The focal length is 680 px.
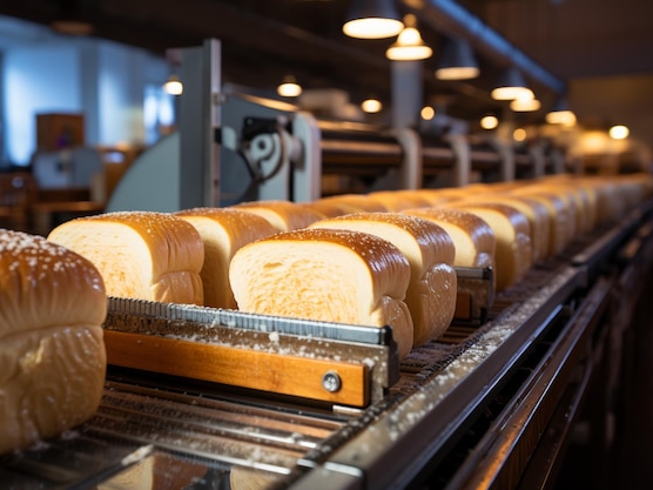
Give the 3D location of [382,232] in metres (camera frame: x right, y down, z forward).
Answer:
(0.12, -0.03, 1.50)

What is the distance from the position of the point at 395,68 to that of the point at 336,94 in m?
2.49

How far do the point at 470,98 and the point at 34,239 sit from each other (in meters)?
14.7

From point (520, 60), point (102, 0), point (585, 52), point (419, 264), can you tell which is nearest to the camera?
point (419, 264)

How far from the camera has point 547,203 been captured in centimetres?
292

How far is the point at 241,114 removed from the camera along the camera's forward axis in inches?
115

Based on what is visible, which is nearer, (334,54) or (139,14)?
(139,14)

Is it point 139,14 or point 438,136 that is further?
point 139,14

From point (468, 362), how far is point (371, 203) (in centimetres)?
126

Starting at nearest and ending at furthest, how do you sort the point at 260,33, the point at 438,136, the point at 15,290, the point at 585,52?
1. the point at 15,290
2. the point at 438,136
3. the point at 260,33
4. the point at 585,52

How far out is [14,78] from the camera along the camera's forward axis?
16.6 metres

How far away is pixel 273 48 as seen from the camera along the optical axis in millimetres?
8385

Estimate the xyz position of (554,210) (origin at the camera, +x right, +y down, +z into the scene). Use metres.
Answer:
(0.98, -0.15, 2.96)

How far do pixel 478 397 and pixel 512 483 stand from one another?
0.14 metres

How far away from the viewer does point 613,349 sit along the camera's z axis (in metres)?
3.15

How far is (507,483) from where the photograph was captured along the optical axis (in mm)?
1034

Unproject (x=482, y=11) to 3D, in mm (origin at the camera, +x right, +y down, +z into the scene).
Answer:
(2369, -3561, 10443)

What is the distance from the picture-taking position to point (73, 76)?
623 inches

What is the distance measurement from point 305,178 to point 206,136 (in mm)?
460

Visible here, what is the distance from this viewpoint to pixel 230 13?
671 centimetres

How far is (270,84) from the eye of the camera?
11753mm

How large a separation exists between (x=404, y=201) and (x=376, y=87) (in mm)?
11144
